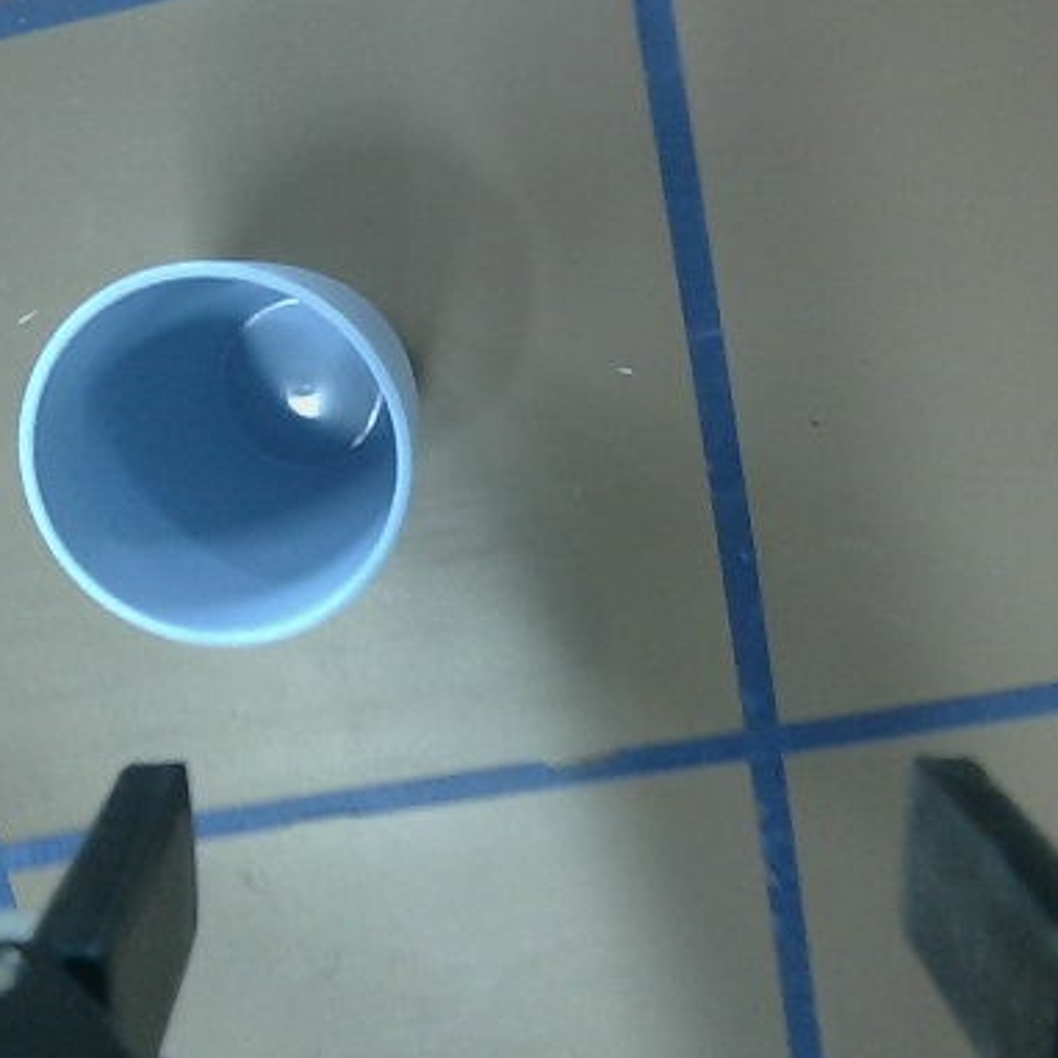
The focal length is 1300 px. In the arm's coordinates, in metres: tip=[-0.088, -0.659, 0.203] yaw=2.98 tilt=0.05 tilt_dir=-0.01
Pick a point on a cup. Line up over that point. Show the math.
Cup: pixel (220, 411)
Spot straight below the gripper: (548, 466)
Offset right in the image ≈ -0.087 m
Offset up in the image ≈ 0.018 m
Image right, in the arm's axes = (cos(yaw), sin(yaw)) = (cos(2.98), sin(2.98)) = (-0.987, 0.161)
Image up, in the arm's axes = (-sin(yaw), cos(yaw)) = (-0.161, -0.987)
Move = offset right · image right + offset up · image up = -0.087 · (-0.987, 0.161) + 0.018 · (-0.161, -0.987) = (0.083, -0.032) m
Goal = tip + move = (-0.088, -0.659) + (0.083, -0.032) = (-0.005, -0.691) m
Length of the move = √(0.083² + (-0.032)²) = 0.089 m
Lined up before moving (within 0.02 m)? 0.089 ≥ 0.02, so no
